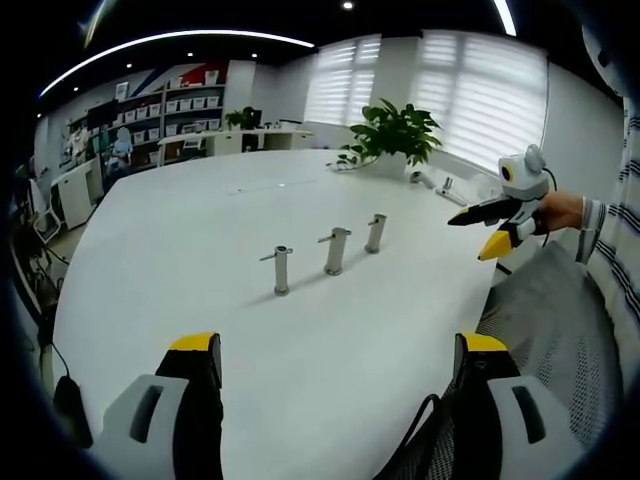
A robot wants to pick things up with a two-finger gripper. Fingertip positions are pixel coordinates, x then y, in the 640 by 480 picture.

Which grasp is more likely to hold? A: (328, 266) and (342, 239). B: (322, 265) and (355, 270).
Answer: A

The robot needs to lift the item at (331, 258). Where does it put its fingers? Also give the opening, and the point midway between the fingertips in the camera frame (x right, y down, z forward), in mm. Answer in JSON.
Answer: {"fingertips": [[319, 247], [349, 258]], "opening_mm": 43, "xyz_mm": [-1, 11, 280]}

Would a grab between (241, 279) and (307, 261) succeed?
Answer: Yes

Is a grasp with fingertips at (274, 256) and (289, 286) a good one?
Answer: Yes

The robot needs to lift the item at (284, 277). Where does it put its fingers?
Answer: [[248, 277], [303, 264]]

